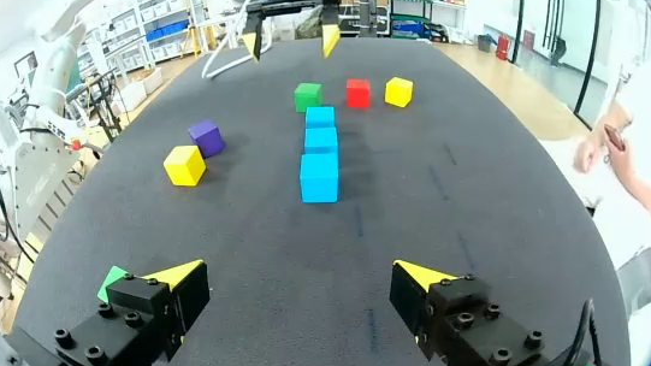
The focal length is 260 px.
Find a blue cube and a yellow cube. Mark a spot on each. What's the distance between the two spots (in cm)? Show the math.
Blue cube: pixel (318, 166), depth ≈ 20.6 cm
Yellow cube: pixel (184, 165), depth ≈ 22.6 cm
Offset in the image plane ≈ 12.7 cm
Depth offset = 22.6 − 20.6 = 2.0 cm
Straight-line distance = √(offset in the image plane² + depth offset²) = √(12.7² + 2.0²) = 12.9 cm
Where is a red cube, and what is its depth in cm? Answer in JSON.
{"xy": [357, 88], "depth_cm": 31.8}
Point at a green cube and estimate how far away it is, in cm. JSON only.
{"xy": [307, 93], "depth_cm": 31.5}
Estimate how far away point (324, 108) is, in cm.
27.7
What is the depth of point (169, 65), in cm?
352.1
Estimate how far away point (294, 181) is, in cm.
24.0
